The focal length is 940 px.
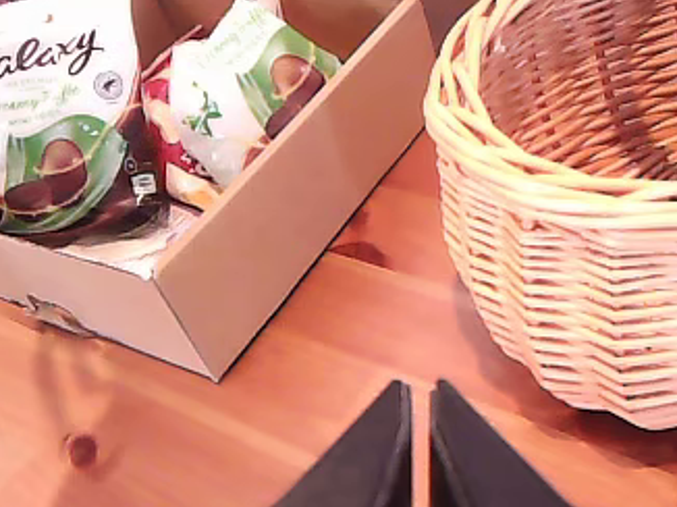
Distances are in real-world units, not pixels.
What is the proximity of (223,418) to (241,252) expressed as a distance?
68 millimetres

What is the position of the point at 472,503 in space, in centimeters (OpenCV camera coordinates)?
(1.3, 2.5, 9.4)

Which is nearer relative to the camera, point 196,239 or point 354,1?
point 196,239

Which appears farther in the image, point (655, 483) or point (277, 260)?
point (277, 260)

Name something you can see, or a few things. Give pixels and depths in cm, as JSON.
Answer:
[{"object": "cardboard box", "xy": [264, 248], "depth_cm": 40.7}, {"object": "white Galaxy bag", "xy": [40, 104], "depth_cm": 47.0}, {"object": "red bag", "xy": [165, 136], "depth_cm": 47.1}, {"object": "white-green bag", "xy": [248, 75], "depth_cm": 43.8}]

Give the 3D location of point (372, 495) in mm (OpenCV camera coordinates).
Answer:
(4, 25, 97)

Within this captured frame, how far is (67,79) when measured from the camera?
473mm

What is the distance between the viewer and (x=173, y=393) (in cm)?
41.2

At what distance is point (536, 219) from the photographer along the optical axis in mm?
254

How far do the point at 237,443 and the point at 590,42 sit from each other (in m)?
0.214

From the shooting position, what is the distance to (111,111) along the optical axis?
470 mm

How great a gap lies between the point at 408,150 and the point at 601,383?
0.693ft

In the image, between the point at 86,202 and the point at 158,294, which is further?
the point at 86,202

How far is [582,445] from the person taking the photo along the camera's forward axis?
0.332 meters

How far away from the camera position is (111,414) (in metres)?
0.415

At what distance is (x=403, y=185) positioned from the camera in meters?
0.461

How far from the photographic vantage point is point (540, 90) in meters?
0.363

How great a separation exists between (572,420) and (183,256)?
160 millimetres
